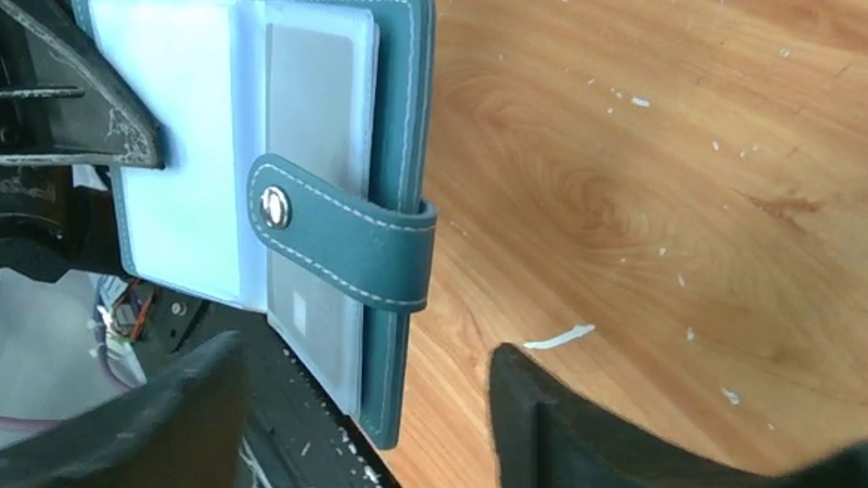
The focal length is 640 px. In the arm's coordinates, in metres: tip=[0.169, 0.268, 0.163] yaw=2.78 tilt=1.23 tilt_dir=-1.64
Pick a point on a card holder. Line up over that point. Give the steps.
Card holder: at (358, 238)
Spot straight below the gripper: (367, 348)
Gap right in the picture ≈ 0.016 m
Gap up in the picture ≈ 0.019 m
Picture right, in the arm's axes = (cos(yaw), sin(yaw)) = (cos(2.78), sin(2.78)) = (-0.935, 0.354)
Picture up, in the arm's axes = (-sin(yaw), cos(yaw)) = (-0.354, -0.935)
Move = gap right * picture right + gap up * picture up = 0.016 * (-0.935, 0.354) + 0.019 * (-0.354, -0.935) = (-0.022, -0.012) m
Target = tip + move = (0.169, 0.268) + (-0.022, -0.012) = (0.147, 0.256) m
Length of the move = sqrt((-0.022)^2 + (-0.012)^2) = 0.025 m
Lined up before the move (within 0.02 m)? 0.025 >= 0.02, so no
